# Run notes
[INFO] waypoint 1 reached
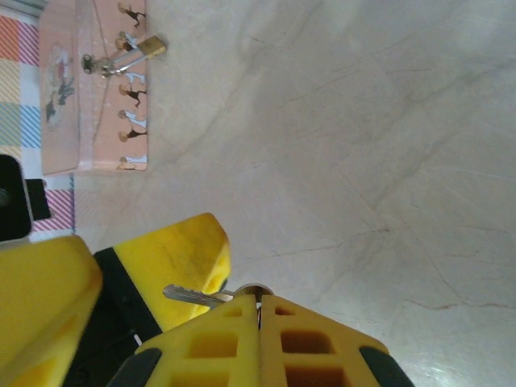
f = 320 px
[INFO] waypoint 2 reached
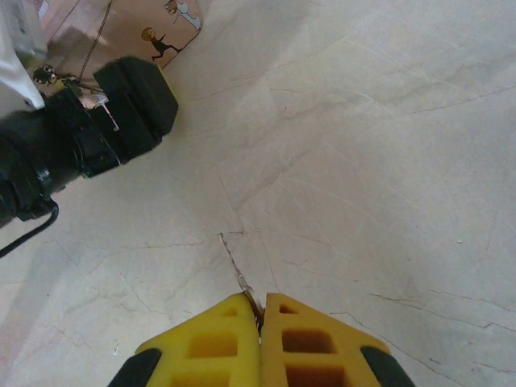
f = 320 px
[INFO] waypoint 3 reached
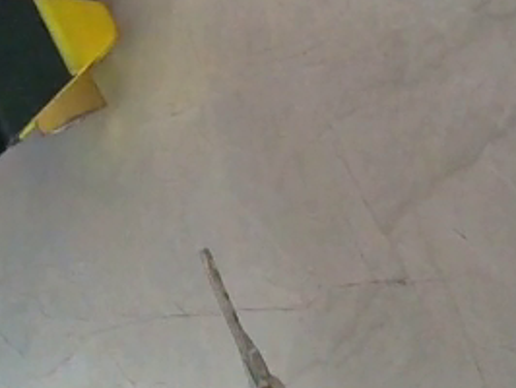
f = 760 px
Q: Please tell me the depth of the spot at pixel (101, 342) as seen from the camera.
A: about 324 millimetres
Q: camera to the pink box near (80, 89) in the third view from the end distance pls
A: about 362 millimetres
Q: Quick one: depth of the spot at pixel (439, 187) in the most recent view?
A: about 223 millimetres
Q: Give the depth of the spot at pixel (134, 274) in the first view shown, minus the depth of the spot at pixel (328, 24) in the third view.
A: -110 millimetres
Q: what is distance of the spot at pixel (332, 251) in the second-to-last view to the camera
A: about 178 millimetres
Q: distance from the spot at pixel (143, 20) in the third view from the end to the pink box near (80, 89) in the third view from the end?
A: about 137 millimetres
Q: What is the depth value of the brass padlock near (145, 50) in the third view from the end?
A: about 390 millimetres
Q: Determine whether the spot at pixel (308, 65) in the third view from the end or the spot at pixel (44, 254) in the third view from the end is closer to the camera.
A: the spot at pixel (44, 254) in the third view from the end
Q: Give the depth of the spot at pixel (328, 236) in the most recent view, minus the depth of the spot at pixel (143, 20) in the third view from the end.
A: -172 millimetres
